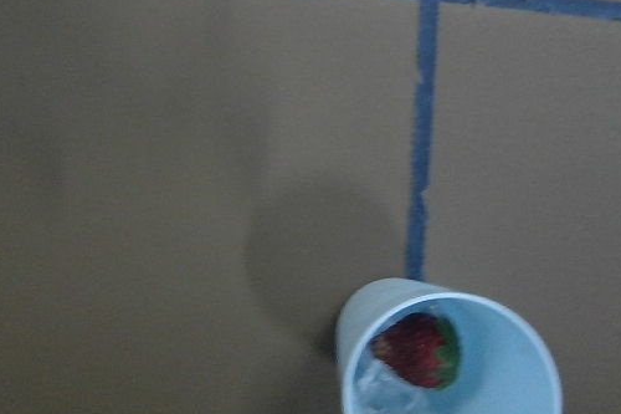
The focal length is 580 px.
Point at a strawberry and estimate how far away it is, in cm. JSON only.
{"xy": [417, 347], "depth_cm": 26.6}
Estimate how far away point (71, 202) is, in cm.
28.2
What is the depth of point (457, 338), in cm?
26.5
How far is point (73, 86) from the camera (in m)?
0.283
